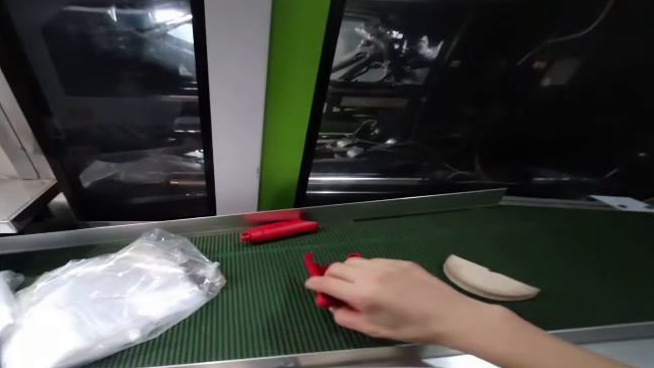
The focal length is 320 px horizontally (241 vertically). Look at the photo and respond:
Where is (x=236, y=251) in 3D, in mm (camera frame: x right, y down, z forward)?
(-133, 131, 449)

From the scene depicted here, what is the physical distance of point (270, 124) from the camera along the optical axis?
1.828 feet

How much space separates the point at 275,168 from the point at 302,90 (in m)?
0.165

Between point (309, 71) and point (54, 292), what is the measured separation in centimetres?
53.6

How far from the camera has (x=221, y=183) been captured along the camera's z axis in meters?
0.560

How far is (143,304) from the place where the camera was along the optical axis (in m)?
0.322

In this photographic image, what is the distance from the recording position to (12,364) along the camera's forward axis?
0.225 metres

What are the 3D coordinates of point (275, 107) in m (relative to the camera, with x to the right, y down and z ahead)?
(-0.086, -0.157, 0.544)

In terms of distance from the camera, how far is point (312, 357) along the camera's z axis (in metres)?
0.277

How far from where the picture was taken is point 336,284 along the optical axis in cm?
27.7

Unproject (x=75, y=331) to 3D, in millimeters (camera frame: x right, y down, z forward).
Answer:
(-275, 210, 269)

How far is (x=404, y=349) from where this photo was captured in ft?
0.995

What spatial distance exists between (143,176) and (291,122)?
16.49 inches

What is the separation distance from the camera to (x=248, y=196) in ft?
1.931

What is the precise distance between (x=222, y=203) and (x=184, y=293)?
0.881 ft

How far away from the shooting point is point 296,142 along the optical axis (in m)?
0.589
